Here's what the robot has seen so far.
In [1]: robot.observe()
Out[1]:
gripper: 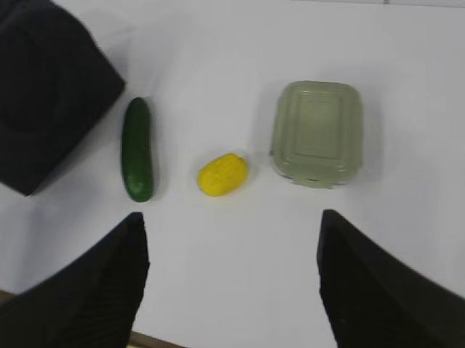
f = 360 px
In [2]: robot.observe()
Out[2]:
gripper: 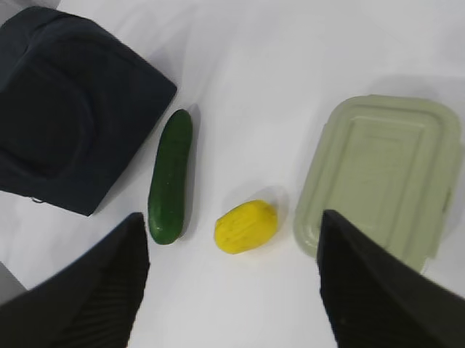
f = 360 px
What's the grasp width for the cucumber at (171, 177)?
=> 4.1 centimetres
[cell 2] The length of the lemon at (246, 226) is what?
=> 6.6 centimetres
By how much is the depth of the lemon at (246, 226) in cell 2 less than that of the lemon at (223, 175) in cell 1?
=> 9.9 centimetres
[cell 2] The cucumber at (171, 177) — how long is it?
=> 17.3 centimetres
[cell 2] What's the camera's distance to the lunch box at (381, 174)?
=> 26.6 centimetres
